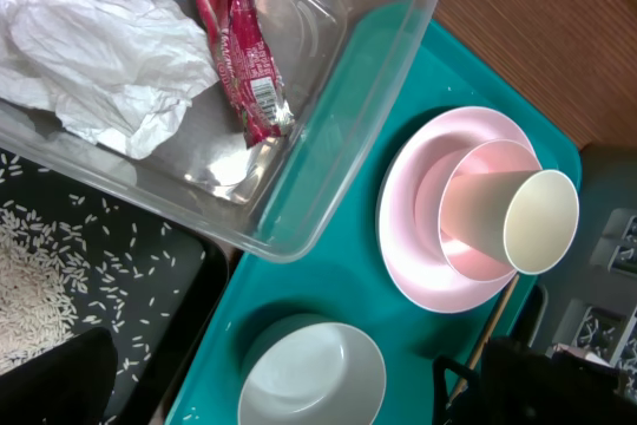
**Sideways move to line up with the napkin at <100, 59>, please. (Unit: m) Leave out the unit. Count left as positive.**
0.104

**How far is it, along the gripper's heading, from the fingertips to the napkin at <100, 59>, in m? Leave out the unit.**
0.142

**Tell me the gap between the fingertips and the red wrapper at <240, 71>. (Unit: m) Leave out the unit.**
0.207

